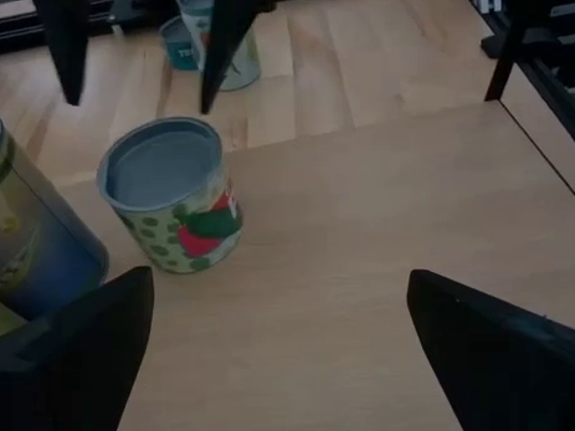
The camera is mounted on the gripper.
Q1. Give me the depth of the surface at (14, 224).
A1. 166 millimeters

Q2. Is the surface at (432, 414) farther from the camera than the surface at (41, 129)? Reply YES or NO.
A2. NO

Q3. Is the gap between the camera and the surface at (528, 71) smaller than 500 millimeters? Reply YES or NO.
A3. YES

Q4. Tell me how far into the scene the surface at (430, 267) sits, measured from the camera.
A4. 217 millimeters

